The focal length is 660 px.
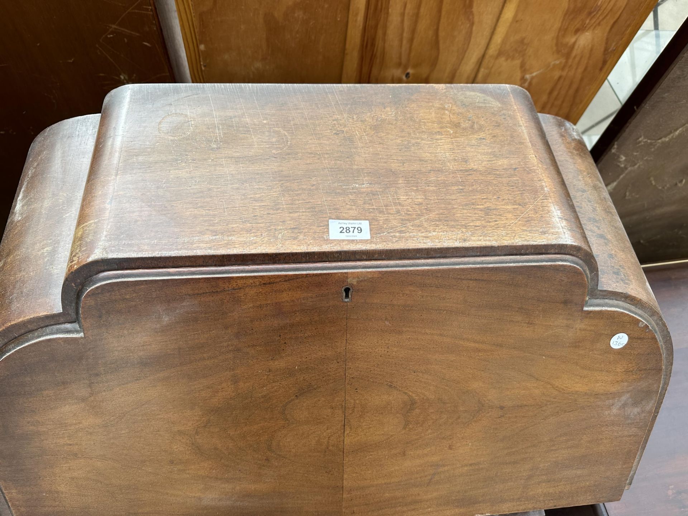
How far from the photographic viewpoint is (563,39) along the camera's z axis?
1160mm

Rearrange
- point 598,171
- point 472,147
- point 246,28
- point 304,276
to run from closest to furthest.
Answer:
point 304,276
point 472,147
point 246,28
point 598,171

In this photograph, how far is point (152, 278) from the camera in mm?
738

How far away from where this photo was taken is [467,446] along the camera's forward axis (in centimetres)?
95

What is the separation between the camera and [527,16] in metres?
1.12

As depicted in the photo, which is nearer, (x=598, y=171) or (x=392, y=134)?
(x=392, y=134)

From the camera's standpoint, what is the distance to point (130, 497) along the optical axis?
36.1 inches

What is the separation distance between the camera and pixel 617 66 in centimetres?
136

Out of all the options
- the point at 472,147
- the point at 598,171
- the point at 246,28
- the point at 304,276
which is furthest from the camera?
the point at 598,171

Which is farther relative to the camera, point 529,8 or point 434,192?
point 529,8

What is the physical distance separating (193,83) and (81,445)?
568 millimetres

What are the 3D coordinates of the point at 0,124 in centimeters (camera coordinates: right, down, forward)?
(-61, -24, 117)

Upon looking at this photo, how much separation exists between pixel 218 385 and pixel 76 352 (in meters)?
0.17

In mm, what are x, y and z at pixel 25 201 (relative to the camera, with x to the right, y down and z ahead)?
(-442, -78, 912)

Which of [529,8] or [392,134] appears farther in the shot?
[529,8]

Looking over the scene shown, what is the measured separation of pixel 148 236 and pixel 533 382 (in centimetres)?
54

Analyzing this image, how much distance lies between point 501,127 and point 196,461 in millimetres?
630

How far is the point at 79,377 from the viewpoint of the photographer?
0.80 m

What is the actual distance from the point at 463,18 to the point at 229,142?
49 cm

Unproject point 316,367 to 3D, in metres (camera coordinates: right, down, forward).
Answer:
(-0.04, 0.14, 0.84)

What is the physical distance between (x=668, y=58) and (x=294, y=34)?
0.67 m

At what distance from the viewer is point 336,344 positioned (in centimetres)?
83

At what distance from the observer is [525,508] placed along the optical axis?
103cm
